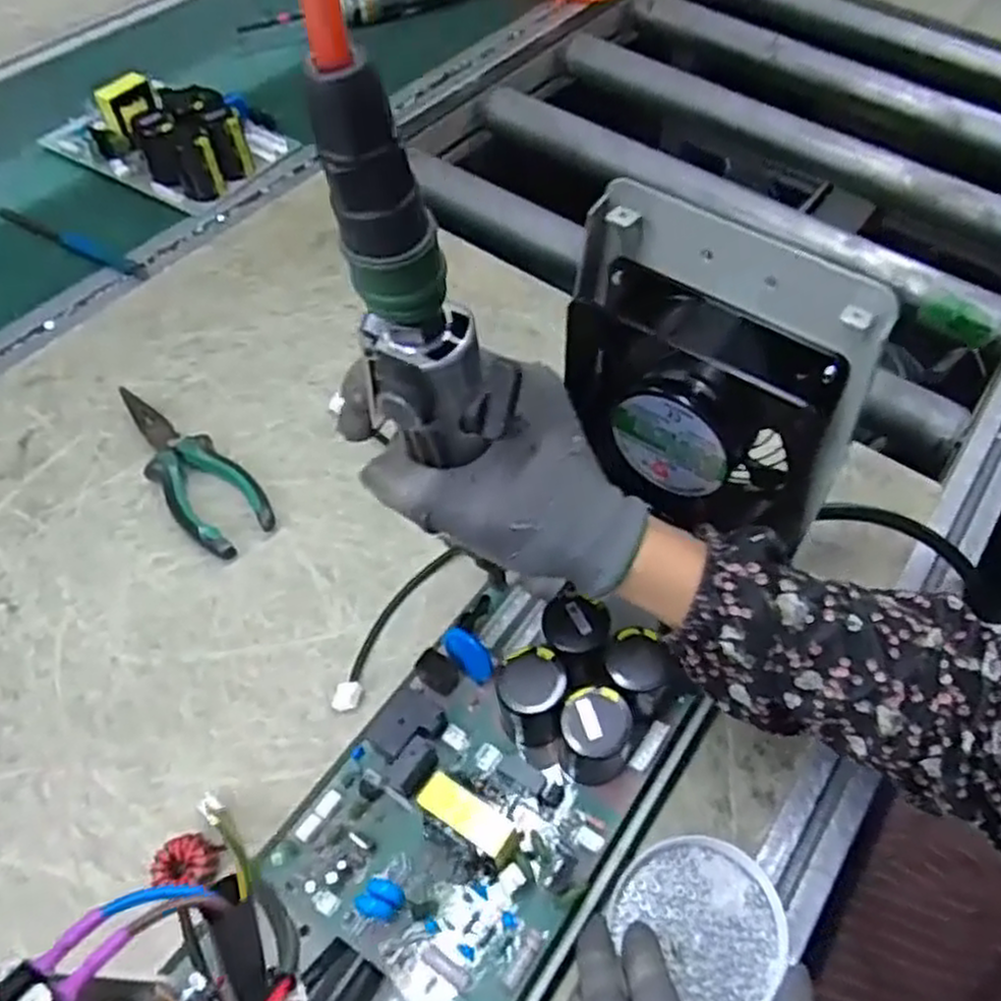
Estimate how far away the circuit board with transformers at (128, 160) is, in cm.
69.0
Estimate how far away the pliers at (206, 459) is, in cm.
51.4
